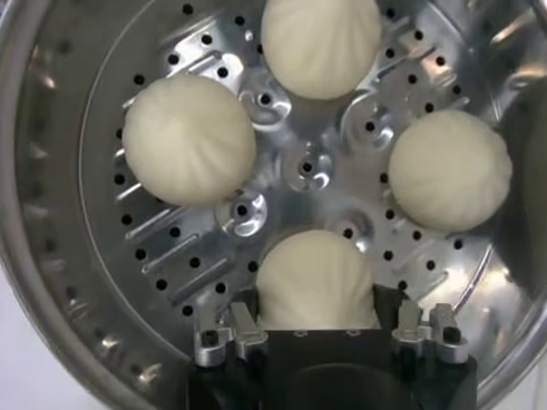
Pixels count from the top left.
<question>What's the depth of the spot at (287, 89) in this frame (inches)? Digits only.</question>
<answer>9.0</answer>
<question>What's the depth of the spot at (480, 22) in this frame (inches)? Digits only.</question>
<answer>8.6</answer>
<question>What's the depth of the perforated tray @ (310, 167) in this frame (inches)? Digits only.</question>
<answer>9.5</answer>
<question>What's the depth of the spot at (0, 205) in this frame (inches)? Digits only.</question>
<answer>6.5</answer>
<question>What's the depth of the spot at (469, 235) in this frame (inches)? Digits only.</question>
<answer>9.3</answer>
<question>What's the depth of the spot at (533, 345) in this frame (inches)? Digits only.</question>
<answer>6.8</answer>
